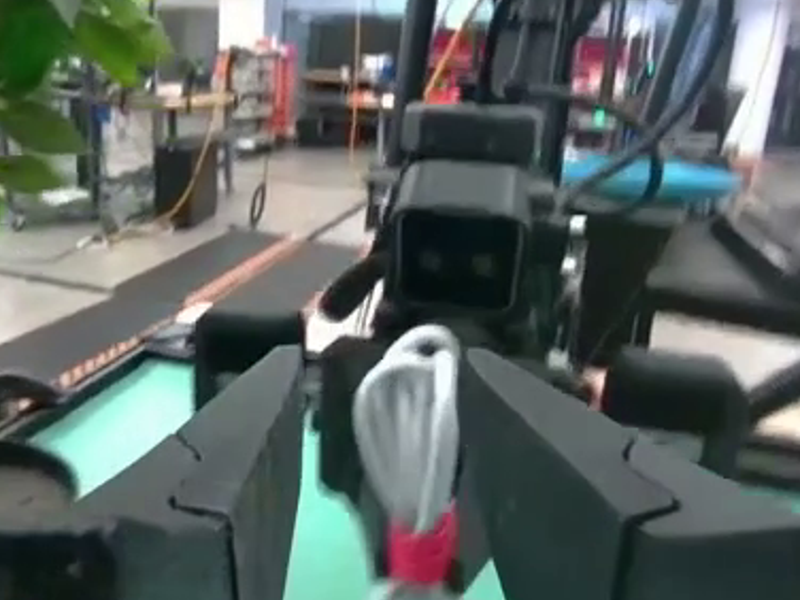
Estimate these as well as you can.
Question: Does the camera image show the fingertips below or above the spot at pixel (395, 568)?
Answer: above

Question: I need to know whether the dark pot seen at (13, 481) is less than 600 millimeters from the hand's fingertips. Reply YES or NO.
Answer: YES

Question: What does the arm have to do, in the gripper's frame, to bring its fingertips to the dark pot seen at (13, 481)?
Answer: 174 millimeters left, 182 millimeters down, 204 millimeters forward

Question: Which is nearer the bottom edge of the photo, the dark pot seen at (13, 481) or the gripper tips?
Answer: the dark pot seen at (13, 481)

